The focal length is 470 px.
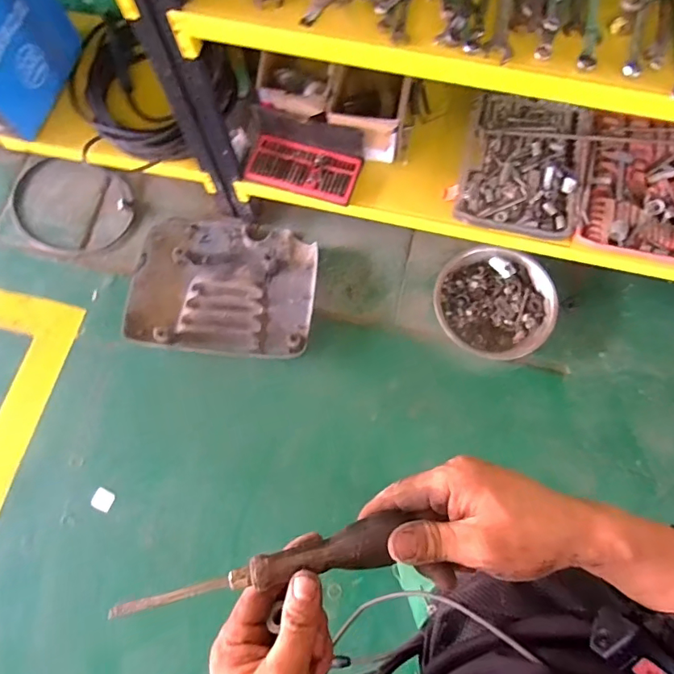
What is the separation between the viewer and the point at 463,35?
0.796 metres

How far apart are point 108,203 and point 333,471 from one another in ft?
3.706

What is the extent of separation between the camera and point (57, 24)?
1.334m

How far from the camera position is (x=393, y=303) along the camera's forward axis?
1.523 m

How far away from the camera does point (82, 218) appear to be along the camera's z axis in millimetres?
1550

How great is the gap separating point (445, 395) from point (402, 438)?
19.8cm

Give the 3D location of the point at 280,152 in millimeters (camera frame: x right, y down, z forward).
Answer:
(-163, -528, 1356)

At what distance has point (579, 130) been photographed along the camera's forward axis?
1.325m

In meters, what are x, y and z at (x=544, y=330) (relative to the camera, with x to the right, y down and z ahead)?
(0.621, -0.018, 1.414)

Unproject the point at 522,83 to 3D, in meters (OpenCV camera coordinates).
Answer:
(0.311, -0.425, 0.792)

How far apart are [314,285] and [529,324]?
2.178ft

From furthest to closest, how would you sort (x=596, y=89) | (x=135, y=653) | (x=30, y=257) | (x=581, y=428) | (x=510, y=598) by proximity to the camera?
(x=30, y=257), (x=581, y=428), (x=135, y=653), (x=596, y=89), (x=510, y=598)

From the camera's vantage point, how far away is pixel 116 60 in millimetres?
1393

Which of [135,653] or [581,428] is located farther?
[581,428]

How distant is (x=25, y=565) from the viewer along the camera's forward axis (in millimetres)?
1246

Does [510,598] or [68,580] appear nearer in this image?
[510,598]

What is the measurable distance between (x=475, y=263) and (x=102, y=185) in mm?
1240

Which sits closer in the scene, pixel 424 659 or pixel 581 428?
pixel 424 659

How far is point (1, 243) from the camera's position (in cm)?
150.8

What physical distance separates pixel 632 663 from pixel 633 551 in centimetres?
8.0

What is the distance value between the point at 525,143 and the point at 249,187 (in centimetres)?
77.8

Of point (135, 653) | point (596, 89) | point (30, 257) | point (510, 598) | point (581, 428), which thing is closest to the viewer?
point (510, 598)

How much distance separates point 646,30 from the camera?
80.7cm
